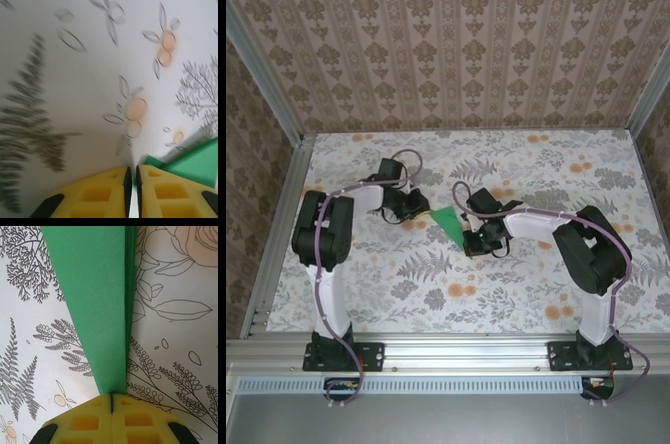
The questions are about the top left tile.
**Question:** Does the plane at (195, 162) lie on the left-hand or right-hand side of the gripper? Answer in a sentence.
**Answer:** With respect to the fingers, the plane at (195, 162) is located on the right.

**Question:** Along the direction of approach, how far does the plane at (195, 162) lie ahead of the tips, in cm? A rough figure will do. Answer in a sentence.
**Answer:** The approach depth from the fingertips to the plane at (195, 162) is about 3 centimeters.

